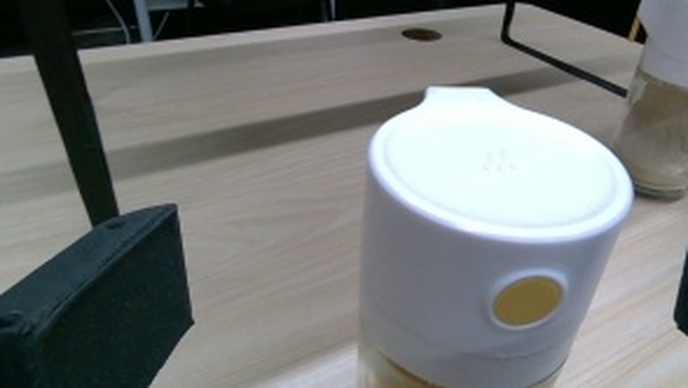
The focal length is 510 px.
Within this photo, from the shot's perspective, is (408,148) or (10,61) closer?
(408,148)

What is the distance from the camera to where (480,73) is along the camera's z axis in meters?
0.550

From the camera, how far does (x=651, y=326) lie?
24.1 cm

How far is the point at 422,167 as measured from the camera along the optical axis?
0.110m

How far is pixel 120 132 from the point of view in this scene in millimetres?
403

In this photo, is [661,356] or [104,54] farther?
[104,54]

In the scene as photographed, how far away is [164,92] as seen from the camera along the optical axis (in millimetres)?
471

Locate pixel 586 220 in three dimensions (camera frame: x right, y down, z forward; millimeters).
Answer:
(48, 5, 96)

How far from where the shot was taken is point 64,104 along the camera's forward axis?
0.226m

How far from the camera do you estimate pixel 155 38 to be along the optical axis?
2028 millimetres

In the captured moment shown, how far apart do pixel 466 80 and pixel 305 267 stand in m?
0.335

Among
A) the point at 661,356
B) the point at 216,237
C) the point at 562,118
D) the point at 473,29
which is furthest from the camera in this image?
the point at 473,29

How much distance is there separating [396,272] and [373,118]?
34.3cm

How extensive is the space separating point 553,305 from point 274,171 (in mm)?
276

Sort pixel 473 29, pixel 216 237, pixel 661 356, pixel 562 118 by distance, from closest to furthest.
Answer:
1. pixel 661 356
2. pixel 216 237
3. pixel 562 118
4. pixel 473 29

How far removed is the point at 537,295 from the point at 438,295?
2.0 cm

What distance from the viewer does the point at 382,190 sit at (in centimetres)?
10.7

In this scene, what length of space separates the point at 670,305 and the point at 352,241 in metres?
0.175

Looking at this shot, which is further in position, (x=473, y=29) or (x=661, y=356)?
(x=473, y=29)

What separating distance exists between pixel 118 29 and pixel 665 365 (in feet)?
7.488

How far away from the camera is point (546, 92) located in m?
0.515

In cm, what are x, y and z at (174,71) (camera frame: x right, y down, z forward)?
(-16.7, -12.2, 51.7)

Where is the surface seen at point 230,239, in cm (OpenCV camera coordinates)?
(-6.4, 2.6, 29.5)
